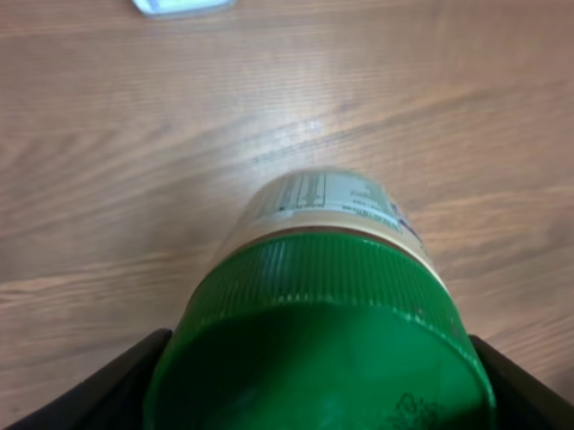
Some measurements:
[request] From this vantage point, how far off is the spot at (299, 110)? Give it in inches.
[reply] Its depth is about 15.5 inches.
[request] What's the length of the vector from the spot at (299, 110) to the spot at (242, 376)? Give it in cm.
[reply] 35.4 centimetres or so.
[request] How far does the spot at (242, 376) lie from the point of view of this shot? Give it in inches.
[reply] It's 2.6 inches away.
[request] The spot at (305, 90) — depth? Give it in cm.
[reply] Roughly 39.4 centimetres.
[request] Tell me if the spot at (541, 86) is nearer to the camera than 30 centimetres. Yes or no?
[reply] No
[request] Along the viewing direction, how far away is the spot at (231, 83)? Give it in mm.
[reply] 383 millimetres from the camera.
